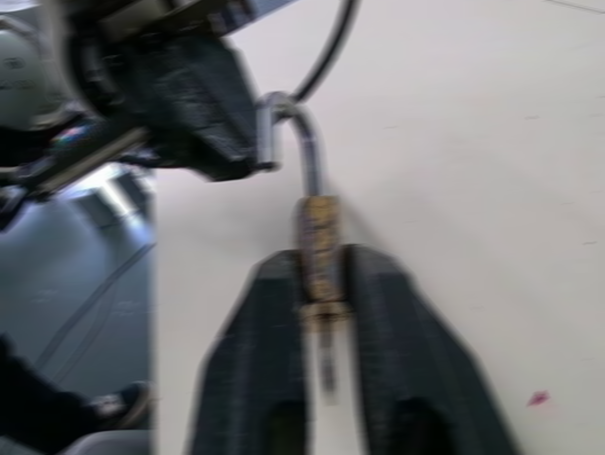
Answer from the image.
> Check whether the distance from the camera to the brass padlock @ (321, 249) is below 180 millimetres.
Yep.
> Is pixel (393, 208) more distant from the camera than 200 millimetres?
Yep.
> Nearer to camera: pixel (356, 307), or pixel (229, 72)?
Pixel (356, 307) is closest.
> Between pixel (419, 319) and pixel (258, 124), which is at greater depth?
Pixel (258, 124) is further away.
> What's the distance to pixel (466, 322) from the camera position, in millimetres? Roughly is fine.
It's 202 millimetres away.
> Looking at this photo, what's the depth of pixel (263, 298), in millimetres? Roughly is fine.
The camera is 75 millimetres from pixel (263, 298).
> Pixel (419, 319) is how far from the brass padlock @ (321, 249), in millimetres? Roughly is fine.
Straight line: 27 millimetres.
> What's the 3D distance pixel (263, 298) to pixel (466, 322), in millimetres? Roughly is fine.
I get 153 millimetres.
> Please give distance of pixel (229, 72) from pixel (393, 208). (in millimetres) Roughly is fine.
Looks like 171 millimetres.
